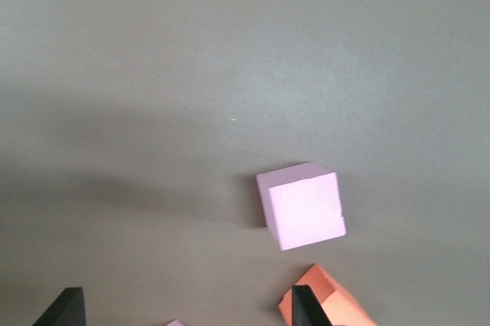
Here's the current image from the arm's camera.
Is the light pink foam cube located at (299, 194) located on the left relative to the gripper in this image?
No
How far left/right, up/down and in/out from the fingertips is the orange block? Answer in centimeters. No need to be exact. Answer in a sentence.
Relative to the jaws and in their own frame, the orange block is 13 cm right, 10 cm down and 15 cm forward.
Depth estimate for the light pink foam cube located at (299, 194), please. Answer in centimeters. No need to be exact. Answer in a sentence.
The camera is separated from the light pink foam cube located at (299, 194) by 30 cm.
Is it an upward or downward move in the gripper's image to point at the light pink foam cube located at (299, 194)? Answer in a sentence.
In the camera picture, the jaws need to travel toward the light pink foam cube located at (299, 194) by going up.
